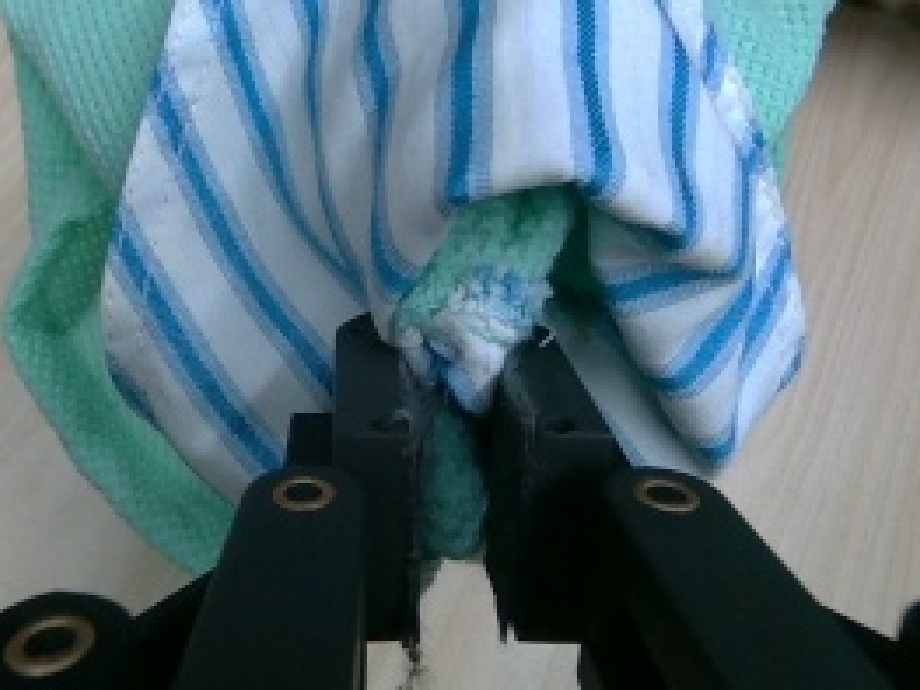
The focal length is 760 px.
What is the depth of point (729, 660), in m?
0.05
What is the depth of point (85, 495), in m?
0.21
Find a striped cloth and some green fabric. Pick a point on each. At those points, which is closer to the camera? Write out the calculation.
Striped cloth: pixel (428, 61), depth ≈ 8.3 cm
Green fabric: pixel (85, 19), depth ≈ 11.0 cm
Depths: 8.3 < 11.0
Closer: striped cloth
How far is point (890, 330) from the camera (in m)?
0.27
